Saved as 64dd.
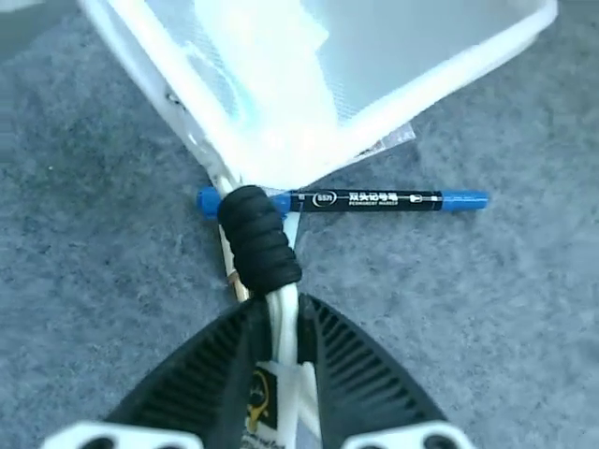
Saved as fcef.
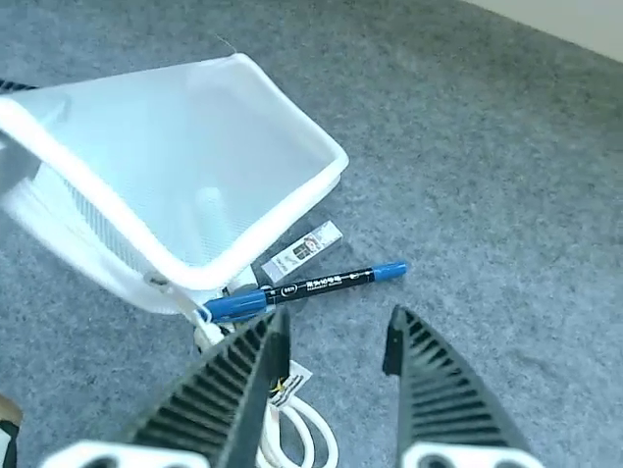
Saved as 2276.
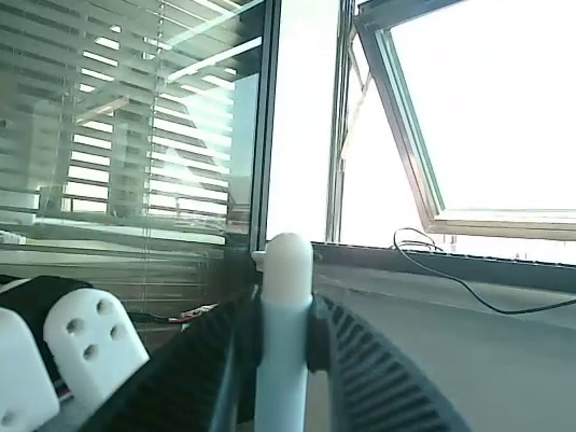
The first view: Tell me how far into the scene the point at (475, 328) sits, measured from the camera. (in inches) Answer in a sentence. The distance between the camera and the point at (475, 328) comes out to 8.4 inches.
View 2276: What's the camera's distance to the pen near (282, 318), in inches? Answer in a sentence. The photo places the pen near (282, 318) at a depth of 4.8 inches.
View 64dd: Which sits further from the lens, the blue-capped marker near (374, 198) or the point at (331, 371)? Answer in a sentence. Of the two, the point at (331, 371) and the blue-capped marker near (374, 198), the farther is the blue-capped marker near (374, 198).
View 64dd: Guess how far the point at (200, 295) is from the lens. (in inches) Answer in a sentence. The point at (200, 295) is at a depth of 7.9 inches.
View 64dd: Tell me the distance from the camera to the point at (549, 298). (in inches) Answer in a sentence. The camera sees the point at (549, 298) at a depth of 8.6 inches.
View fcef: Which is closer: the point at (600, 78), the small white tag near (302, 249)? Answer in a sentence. Comparing the point at (600, 78) and the small white tag near (302, 249), the smaller distance from the camera belongs to the small white tag near (302, 249).
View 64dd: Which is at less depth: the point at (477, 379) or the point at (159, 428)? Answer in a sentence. Of the point at (477, 379) and the point at (159, 428), nearest the camera position is the point at (159, 428).
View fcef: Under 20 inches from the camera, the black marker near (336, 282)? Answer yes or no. Yes
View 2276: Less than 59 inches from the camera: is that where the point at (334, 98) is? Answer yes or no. Yes
